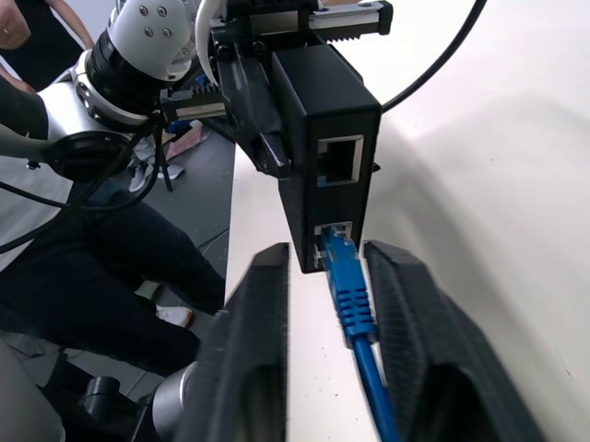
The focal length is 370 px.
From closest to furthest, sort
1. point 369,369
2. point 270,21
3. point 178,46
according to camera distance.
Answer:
point 369,369, point 270,21, point 178,46

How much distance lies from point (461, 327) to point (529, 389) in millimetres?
120

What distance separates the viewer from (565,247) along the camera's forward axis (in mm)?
179

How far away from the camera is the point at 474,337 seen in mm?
64

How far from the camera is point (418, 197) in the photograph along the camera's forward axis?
24.4cm

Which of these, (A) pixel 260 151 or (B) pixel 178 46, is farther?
(B) pixel 178 46

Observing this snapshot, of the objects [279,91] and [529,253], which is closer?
[279,91]

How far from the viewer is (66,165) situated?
0.28m

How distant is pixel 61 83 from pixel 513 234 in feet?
1.09

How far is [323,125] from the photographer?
0.09 meters

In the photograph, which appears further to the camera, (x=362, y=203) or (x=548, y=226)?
(x=548, y=226)

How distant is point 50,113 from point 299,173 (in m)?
0.25

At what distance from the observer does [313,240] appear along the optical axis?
0.388 ft

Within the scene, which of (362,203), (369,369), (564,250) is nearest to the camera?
(369,369)

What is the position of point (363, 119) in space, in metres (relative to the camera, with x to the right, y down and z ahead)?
(0.019, -0.026, 0.093)

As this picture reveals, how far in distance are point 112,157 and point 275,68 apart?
22.6 centimetres

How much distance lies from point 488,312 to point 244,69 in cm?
15.7

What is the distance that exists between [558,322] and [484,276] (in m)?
0.04

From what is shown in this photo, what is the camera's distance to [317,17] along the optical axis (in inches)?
5.59

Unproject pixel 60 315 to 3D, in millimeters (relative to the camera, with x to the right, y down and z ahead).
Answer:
(-408, 170, 640)

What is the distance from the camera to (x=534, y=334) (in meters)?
0.16

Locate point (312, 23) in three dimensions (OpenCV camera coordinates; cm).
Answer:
(0.9, -7.8, 14.2)

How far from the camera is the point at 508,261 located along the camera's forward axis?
18.8 cm
